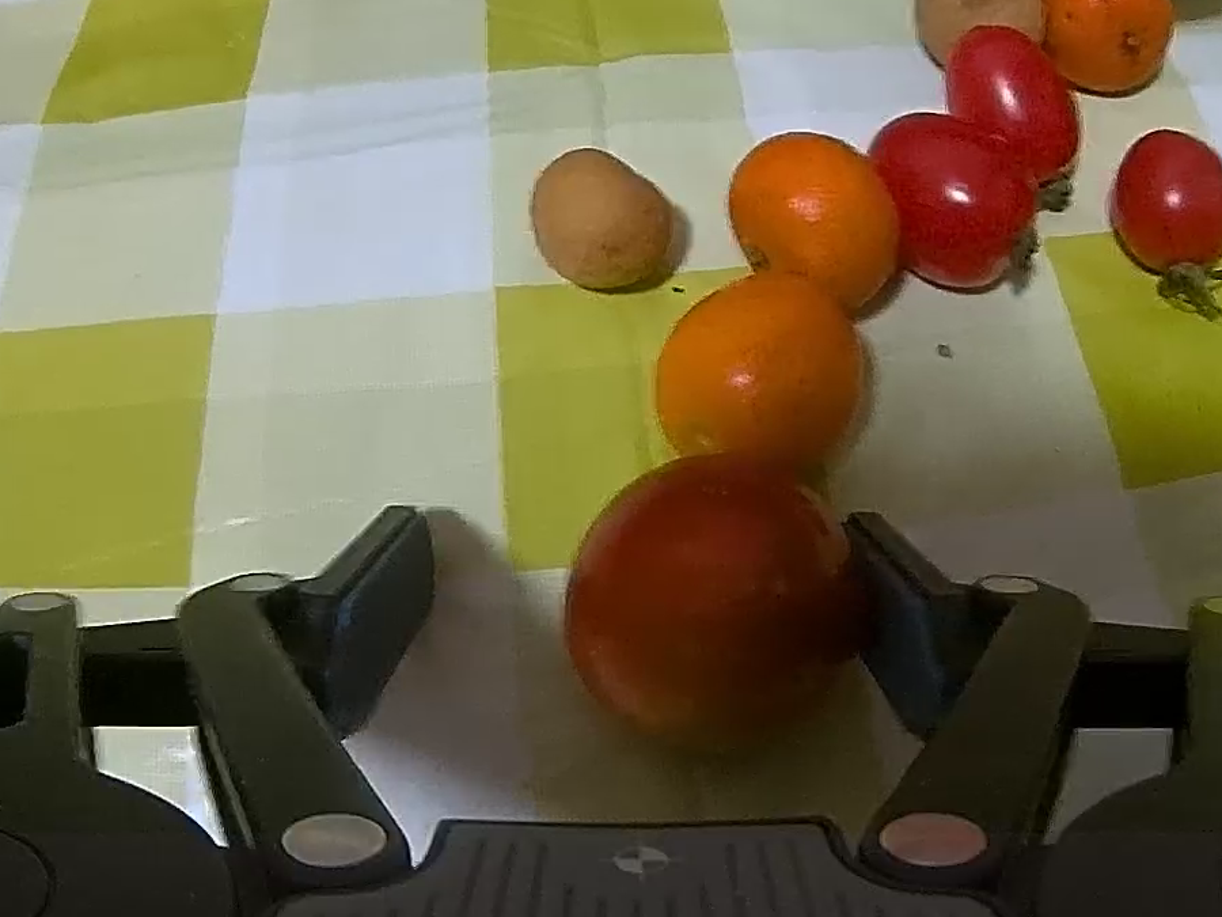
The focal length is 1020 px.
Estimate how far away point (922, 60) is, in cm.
23.0
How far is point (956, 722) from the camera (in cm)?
7.7
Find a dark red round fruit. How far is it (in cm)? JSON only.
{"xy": [713, 591], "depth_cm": 12.8}
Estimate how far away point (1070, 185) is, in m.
0.202
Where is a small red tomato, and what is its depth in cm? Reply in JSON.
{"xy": [963, 200], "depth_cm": 18.1}
